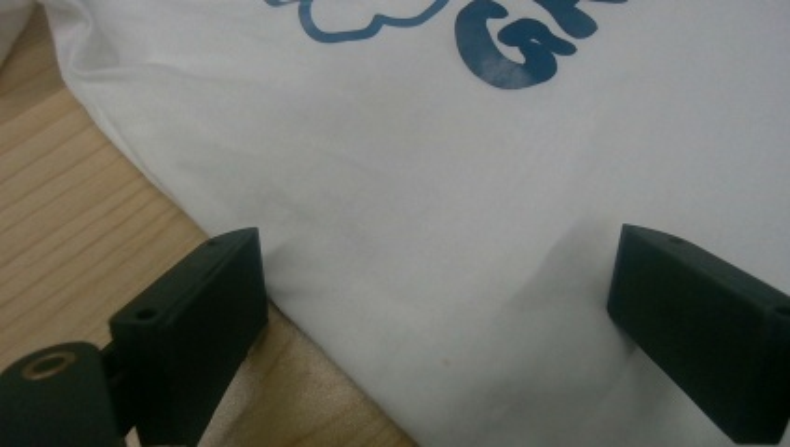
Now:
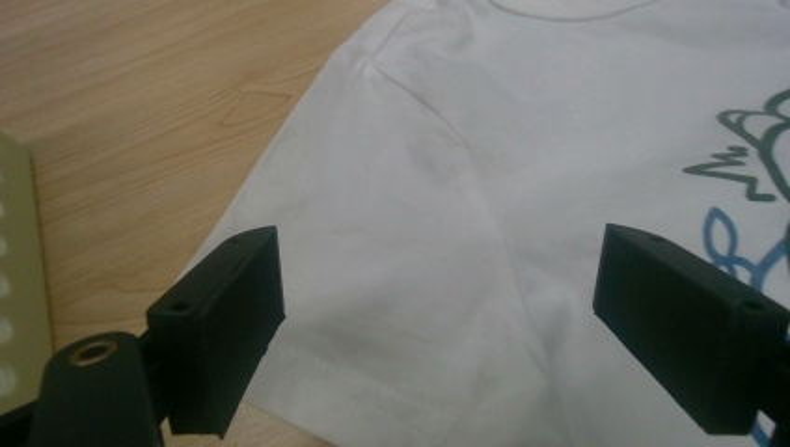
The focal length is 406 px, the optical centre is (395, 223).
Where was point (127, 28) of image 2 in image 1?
out of view
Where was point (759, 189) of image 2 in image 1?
out of view
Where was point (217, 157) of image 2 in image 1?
out of view
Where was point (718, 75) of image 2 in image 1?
out of view
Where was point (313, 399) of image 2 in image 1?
out of view
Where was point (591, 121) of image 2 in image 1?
out of view
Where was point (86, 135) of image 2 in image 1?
out of view
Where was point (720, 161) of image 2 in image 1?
out of view
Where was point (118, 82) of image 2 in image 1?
out of view
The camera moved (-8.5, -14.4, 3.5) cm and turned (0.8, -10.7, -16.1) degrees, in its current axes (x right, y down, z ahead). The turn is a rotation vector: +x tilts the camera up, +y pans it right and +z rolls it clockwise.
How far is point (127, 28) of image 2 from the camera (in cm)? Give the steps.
Match in image 1: out of view, so can't triangulate
Estimated depth: about 19.6 cm
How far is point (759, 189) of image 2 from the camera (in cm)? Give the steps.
Match in image 1: out of view, so can't triangulate
Estimated depth: about 14.2 cm
